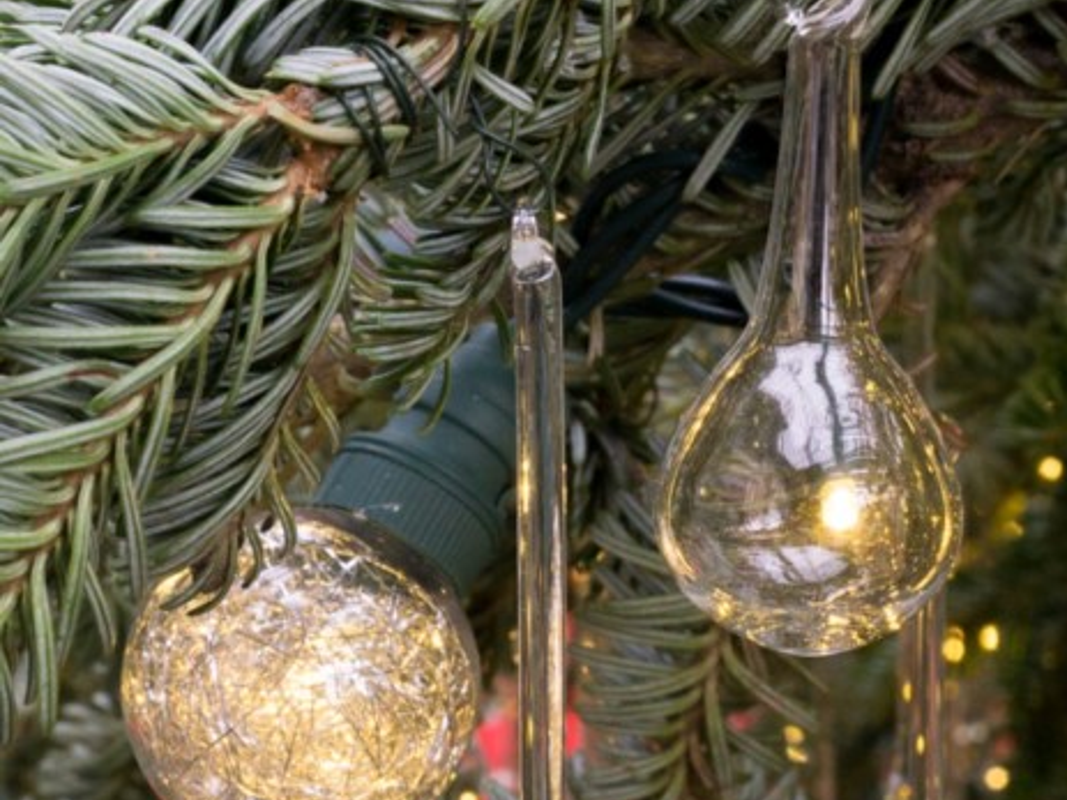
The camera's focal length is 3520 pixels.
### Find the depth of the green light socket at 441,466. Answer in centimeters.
47.8 centimeters.

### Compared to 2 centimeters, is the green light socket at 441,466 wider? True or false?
True.

